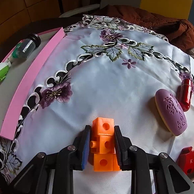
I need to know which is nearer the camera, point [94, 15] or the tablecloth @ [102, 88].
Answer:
the tablecloth @ [102, 88]
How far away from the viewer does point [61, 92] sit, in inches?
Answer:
6 in
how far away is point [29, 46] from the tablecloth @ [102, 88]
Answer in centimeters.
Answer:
23 cm
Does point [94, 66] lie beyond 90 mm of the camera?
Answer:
yep
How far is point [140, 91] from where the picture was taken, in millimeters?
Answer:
152 mm
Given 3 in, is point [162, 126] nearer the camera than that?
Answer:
nope
